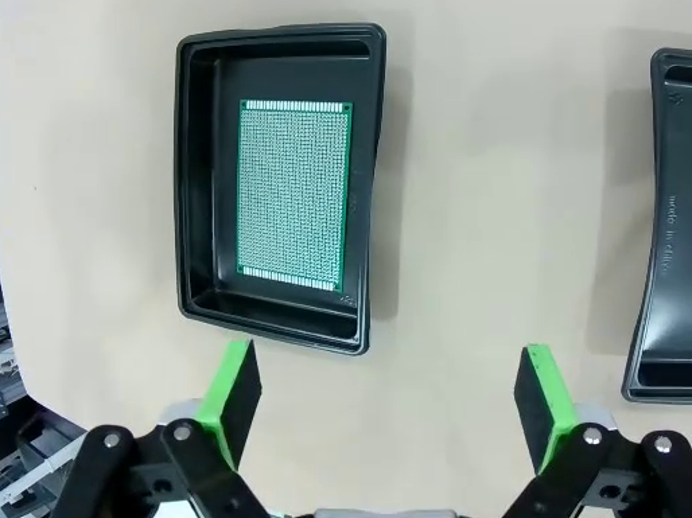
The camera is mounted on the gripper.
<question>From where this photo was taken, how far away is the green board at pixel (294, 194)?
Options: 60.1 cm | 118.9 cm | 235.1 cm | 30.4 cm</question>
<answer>30.4 cm</answer>
